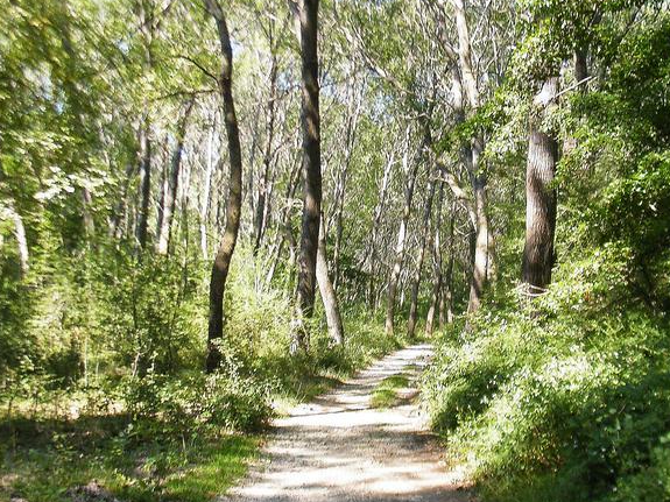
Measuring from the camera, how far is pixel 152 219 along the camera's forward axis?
43.4 m

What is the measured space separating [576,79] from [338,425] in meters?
7.61

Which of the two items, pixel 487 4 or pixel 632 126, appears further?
pixel 487 4

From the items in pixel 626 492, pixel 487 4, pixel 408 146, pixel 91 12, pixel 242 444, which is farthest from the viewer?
pixel 408 146

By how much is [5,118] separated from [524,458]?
10.7 meters

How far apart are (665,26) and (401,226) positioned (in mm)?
35919

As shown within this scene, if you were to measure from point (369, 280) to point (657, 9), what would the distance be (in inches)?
1612

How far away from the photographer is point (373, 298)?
56.3m

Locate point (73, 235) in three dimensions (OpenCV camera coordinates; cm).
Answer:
(-431, -21, 1248)

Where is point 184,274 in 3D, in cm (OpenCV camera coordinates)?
(-264, 45, 1310)

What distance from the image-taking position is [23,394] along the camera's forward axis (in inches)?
333

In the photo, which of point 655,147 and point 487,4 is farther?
point 487,4

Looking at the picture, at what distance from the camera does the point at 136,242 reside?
13410 millimetres

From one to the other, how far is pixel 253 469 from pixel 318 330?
12695mm

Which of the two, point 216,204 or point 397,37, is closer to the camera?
point 397,37

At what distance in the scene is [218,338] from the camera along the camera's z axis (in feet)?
46.4

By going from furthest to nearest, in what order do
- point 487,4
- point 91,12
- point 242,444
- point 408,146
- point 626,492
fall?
point 408,146 > point 487,4 > point 91,12 > point 242,444 > point 626,492

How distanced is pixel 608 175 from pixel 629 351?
8664 millimetres

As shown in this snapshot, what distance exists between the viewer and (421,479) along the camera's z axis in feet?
27.5

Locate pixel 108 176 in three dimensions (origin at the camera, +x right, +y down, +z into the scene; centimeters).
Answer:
(-415, -134, 1396)

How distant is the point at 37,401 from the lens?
8.78 m

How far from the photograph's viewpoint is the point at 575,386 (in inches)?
289

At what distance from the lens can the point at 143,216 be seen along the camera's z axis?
24.5 m
